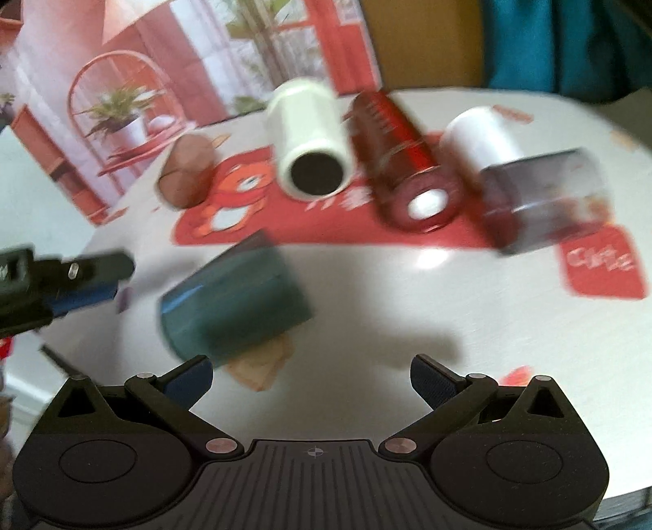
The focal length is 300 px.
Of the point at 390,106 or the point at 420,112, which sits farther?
the point at 420,112

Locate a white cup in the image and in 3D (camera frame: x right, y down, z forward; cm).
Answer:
[310,145], at (-0.4, -11.7, 23.6)

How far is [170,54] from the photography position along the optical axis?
20.50 inches

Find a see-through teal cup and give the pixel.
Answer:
(234, 300)

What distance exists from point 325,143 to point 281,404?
0.205 m

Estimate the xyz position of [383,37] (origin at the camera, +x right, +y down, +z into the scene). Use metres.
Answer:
(0.142, -0.510, 0.461)

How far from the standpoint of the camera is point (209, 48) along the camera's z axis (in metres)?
0.523

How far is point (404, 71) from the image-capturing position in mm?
501

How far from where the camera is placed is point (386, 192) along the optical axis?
21.9cm

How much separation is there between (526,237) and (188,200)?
1.192ft

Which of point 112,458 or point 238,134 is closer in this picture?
point 112,458

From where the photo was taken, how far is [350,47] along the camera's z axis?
51.3 centimetres

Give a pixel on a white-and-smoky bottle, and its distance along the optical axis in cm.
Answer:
[526, 188], 15.2 cm

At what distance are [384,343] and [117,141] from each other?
98.8 centimetres

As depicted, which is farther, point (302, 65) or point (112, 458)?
point (302, 65)

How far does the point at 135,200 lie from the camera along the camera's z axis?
45.0cm

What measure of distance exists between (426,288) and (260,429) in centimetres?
15.0

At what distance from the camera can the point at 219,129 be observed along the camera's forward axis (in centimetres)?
50.3

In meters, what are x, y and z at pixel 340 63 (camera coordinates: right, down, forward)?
(0.057, -0.497, 0.550)

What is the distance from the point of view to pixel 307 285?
0.237 m

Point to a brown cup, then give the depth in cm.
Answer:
[188, 175], 32.4 cm

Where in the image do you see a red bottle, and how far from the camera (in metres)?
(404, 163), 0.204 metres
